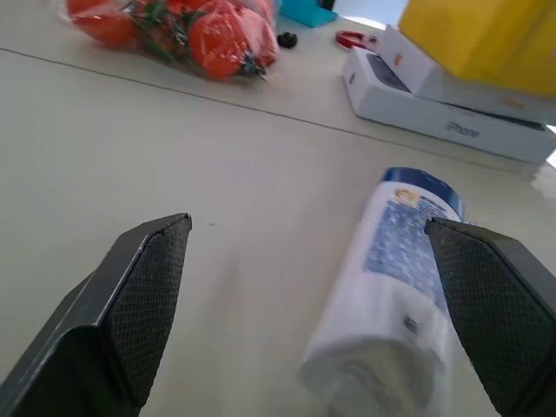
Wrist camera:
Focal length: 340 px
point (286, 129) depth estimate: 24.7 cm
viewer distance to the blue cap at (424, 182): 18.1 cm
point (442, 242) depth from viewpoint: 9.5 cm
point (367, 130) distance from viewpoint: 28.3 cm
more distant: point (120, 327) or point (242, 278): point (242, 278)
distance from camera to point (283, 241): 15.9 cm
